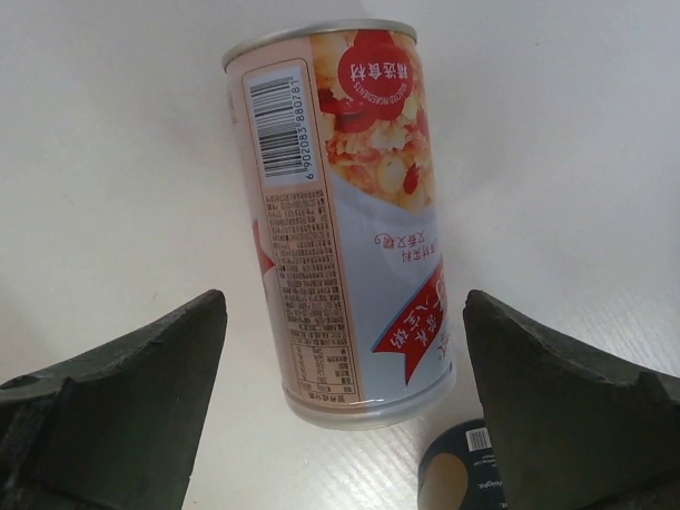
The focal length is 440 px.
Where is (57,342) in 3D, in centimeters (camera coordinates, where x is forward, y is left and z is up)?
(23.1, 14.9, -4.6)

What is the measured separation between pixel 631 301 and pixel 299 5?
186 millimetres

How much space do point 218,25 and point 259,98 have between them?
0.293 feet

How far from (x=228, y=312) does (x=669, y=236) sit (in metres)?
0.196

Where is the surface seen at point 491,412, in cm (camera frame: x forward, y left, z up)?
(12.2, -4.3, -4.5)

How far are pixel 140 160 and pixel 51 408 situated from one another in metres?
0.162

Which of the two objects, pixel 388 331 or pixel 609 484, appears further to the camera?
pixel 388 331

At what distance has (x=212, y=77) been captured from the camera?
188 mm

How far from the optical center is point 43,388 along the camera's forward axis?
7.1cm

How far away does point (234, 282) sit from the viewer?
20.8cm

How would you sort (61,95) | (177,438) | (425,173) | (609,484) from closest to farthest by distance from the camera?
(609,484) → (177,438) → (425,173) → (61,95)

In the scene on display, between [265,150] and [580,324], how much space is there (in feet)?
0.503

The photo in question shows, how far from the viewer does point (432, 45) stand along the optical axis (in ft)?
0.562

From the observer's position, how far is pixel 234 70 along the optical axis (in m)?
0.122

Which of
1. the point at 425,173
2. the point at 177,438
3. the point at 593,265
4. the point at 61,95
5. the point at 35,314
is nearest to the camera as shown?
the point at 177,438

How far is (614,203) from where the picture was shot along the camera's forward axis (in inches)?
6.81

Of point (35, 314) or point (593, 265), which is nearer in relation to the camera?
point (593, 265)

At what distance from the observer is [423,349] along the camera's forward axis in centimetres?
13.6

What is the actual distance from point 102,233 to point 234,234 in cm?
6.7

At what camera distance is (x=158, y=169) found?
0.201m

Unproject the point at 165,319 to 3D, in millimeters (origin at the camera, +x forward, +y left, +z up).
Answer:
(114, 46, -17)

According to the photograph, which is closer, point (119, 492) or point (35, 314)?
point (119, 492)

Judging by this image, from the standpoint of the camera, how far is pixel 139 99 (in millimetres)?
195
